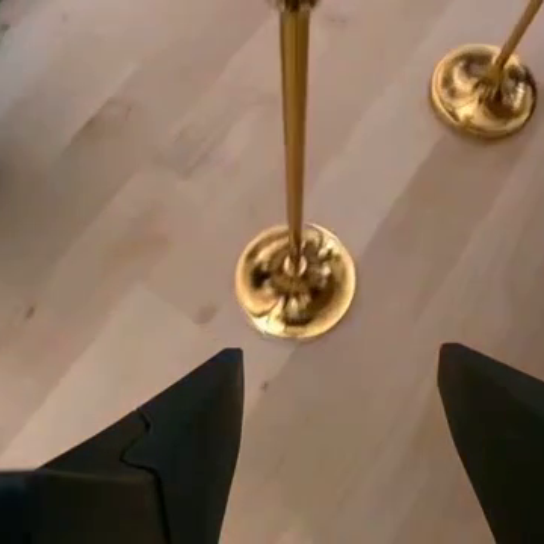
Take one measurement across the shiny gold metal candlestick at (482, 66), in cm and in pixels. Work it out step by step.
True size ≈ 5.7 cm
Edges: (438, 64), (528, 70)
Apparent size = √((528 − 438)² + (70 − 64)²) = 90 px
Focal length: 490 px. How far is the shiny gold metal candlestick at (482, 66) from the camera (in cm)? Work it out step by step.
Distance from the camera = focal length × true size / apparent size = 490 × 5.7 / 90 = 31.0 cm
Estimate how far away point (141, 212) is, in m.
0.29
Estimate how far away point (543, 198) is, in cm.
29.4
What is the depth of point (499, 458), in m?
0.08
